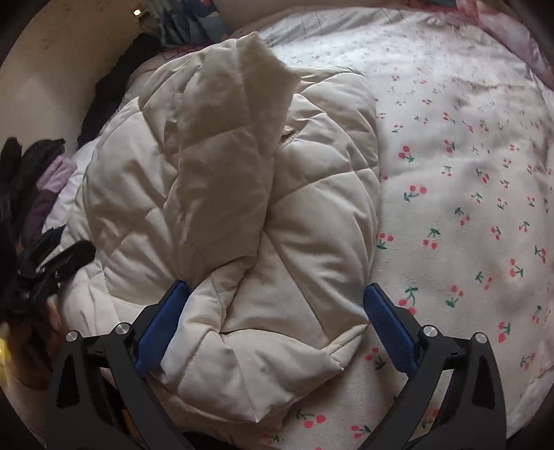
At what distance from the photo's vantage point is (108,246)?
0.380ft

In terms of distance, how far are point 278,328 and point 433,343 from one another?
6.9cm

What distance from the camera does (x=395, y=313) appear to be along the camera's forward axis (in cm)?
7.5

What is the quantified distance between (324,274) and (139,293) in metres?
0.109

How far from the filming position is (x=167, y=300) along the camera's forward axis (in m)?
0.089

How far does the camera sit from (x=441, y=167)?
126 millimetres

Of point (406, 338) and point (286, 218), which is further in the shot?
point (286, 218)

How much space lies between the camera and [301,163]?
11.2cm

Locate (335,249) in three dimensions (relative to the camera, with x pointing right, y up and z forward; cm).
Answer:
(2.9, -1.1, 9.9)

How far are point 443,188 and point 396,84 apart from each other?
0.587ft

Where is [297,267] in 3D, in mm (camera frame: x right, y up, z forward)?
(11, -20, 100)

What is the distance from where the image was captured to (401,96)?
0.184 metres

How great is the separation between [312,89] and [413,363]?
0.671ft

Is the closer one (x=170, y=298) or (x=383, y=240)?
(x=170, y=298)

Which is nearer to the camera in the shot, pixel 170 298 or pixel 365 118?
pixel 170 298

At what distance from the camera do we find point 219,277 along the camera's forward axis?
0.100m

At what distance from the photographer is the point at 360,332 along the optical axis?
9.3cm
